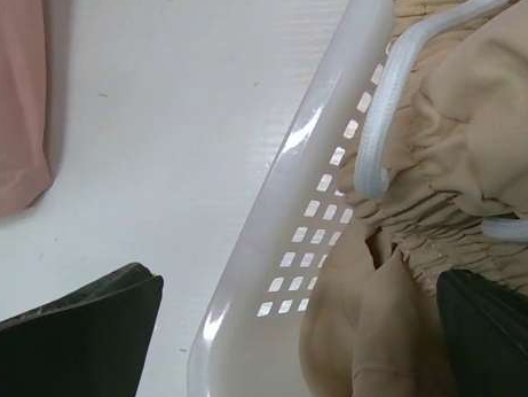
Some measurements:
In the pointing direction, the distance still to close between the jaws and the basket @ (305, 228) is 3 centimetres.
